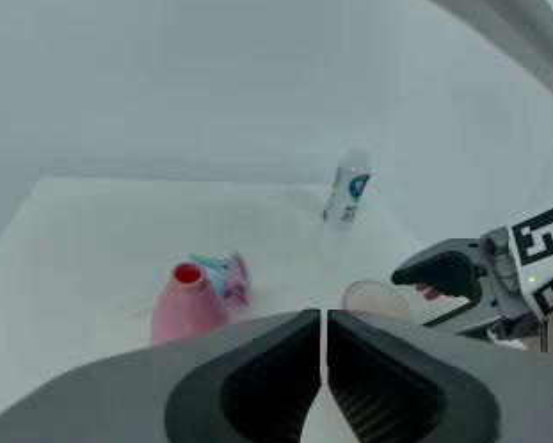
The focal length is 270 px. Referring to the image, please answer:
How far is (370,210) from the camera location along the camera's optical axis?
2.086 ft

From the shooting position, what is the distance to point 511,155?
0.932 metres

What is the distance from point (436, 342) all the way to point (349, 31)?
25.64 inches

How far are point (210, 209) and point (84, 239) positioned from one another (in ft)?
0.740

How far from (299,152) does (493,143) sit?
0.858 metres

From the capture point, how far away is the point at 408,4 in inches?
18.88

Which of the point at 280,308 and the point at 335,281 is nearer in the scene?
the point at 280,308

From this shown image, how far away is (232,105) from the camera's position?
0.557 meters

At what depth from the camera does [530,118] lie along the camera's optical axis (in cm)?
82.8

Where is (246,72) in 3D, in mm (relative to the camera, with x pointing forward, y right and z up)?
(520, -73, 314)

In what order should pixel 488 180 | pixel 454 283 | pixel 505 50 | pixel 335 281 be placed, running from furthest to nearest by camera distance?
pixel 488 180 → pixel 505 50 → pixel 335 281 → pixel 454 283

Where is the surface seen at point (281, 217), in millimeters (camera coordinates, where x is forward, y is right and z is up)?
(545, 10, 7)

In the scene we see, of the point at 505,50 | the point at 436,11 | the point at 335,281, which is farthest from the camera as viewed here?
the point at 505,50

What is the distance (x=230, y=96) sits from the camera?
545 millimetres

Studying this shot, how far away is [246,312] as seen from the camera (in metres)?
0.361

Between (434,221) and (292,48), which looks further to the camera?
(434,221)

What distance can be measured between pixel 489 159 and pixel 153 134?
1.226 meters

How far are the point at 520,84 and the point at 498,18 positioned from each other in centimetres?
33.0

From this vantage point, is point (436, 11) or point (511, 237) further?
point (436, 11)

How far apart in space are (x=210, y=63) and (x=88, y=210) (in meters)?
0.366

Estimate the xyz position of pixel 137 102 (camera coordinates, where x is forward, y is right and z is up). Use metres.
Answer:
(0.506, -0.296, 0.236)

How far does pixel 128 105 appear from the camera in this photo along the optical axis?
0.505 metres

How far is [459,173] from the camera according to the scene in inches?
34.93
